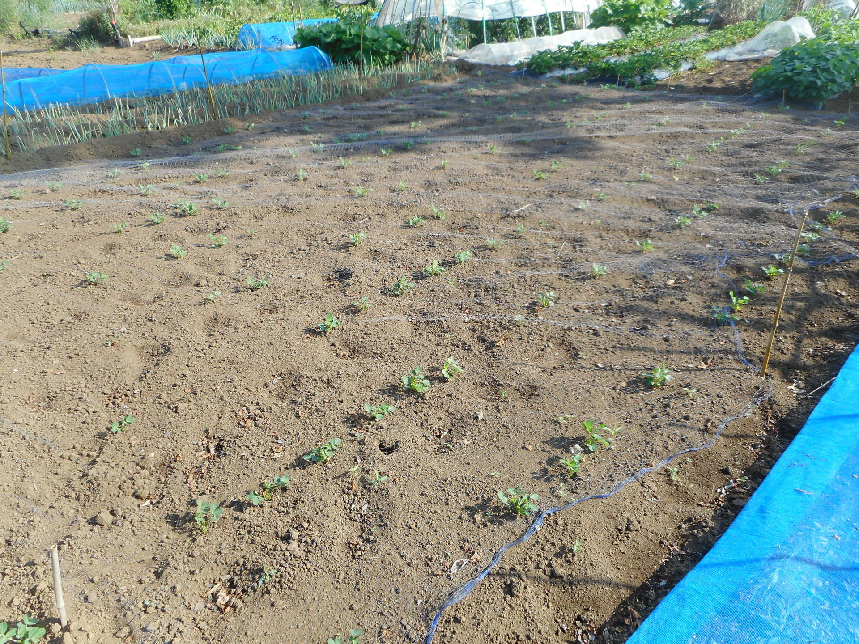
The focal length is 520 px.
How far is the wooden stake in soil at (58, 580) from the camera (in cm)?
149.1
